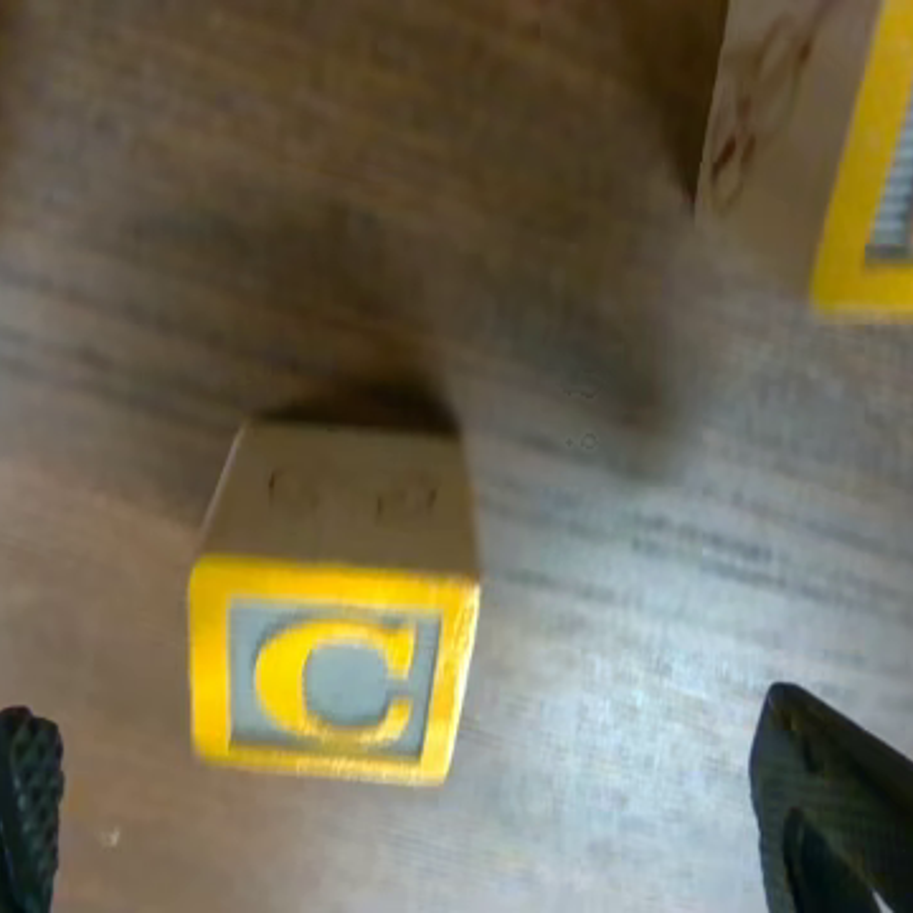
Q: What is the length of the yellow-faced cube located at (x=336, y=574) at its widest or tallest, whichever is longer in inches?
A: 1.6 inches
Q: i wonder if the yellow-faced cube located at (x=336, y=574) is wider than 2 inches
Reply YES or NO.
A: NO
Q: Report the depth value at the yellow-faced cube located at (x=336, y=574). I need it in inches.
A: 3.2 inches
